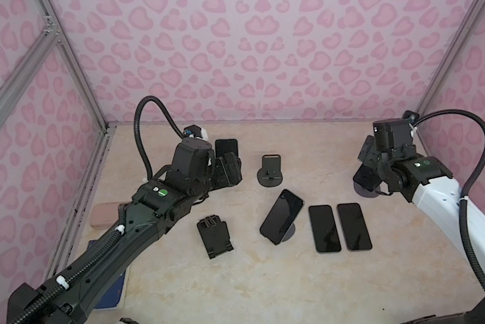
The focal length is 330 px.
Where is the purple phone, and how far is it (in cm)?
(324, 227), 95.2 cm
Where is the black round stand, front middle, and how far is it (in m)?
(291, 234), 0.946 m
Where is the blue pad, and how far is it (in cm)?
(117, 295), 82.0 cm
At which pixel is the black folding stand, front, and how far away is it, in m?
(214, 232), 0.865 m
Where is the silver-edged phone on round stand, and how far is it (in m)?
(354, 231), 0.947 m
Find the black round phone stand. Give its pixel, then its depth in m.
(269, 176), 1.023 m
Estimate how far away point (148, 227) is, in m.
0.507
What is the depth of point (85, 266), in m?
0.445
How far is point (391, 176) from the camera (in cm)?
59.9
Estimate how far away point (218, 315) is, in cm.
81.3
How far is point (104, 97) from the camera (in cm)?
116.8
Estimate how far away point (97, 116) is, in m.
1.201
